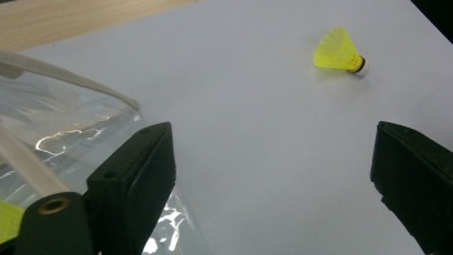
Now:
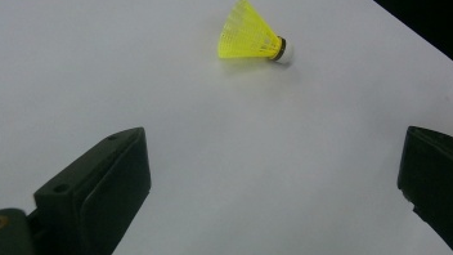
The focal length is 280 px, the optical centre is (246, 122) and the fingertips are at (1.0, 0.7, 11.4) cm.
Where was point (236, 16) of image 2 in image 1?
[331, 37]
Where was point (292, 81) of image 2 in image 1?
[363, 90]
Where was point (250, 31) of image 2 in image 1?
[340, 50]
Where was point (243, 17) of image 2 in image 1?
[337, 39]
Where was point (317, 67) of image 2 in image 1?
[383, 81]
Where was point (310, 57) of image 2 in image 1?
[381, 73]
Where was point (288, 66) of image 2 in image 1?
[362, 77]
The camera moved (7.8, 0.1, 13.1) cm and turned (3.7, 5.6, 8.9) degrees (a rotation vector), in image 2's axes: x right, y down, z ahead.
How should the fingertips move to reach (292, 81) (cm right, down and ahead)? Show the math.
Match in image 1: (363, 90)
Lens distortion: small
Corrected for the turn = (363, 90) rotated by (-3.7, -5.6, -8.9) degrees = (327, 94)
Shift in x = 327 − 292 = 35 px
Pixels from centre = 327 − 246 = 81 px
Depth = (focal length × move right − pixels from centre × move ahead) ÷ shift = (280 × 7.8 − 81 × 13.1) ÷ 35 = (2184 − 1061.1) ÷ 35 = 1122.9 ÷ 35 = 32.1 cm
Right of the camera = (x − centre x) × depth ÷ focal length = (292 − 246) × 32.1 ÷ 280 = 5.3 cm
Down from the camera = (y − centre y) × depth ÷ focal length = (81 − 122) × 32.1 ÷ 280 = -4.7 cm
From the fingertips = (right, down, depth) − fingertips = (5.3, -4.7, 32.1) − (1.0, 0.7, 11.4) = (4.3, -5.4, 20.7) cm
Would the fingertips close on that exact spot? no
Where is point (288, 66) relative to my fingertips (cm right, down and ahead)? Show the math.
Match in image 1: (362, 77)
Lens distortion: small
Corrected for the turn = (362, 77) rotated by (-3.7, -5.6, -8.9) degrees = (324, 82)
Shift in x = 324 − 288 = 36 px
Pixels from centre = 324 − 246 = 78 px
Depth = (focal length × move right − pixels from centre × move ahead) ÷ shift = (280 × 7.8 − 78 × 13.1) ÷ 36 = (2184 − 1021.8) ÷ 36 = 1162.2 ÷ 36 = 32.3 cm
Right of the camera = (x − centre x) × depth ÷ focal length = (288 − 246) × 32.3 ÷ 280 = 4.8 cm
Down from the camera = (y − centre y) × depth ÷ focal length = (66 − 122) × 32.3 ÷ 280 = -6.5 cm
From the fingertips = (right, down, depth) − fingertips = (4.8, -6.5, 32.3) − (1.0, 0.7, 11.4) = (3.8, -7.2, 20.9) cm
Would the fingertips close on that exact spot? no
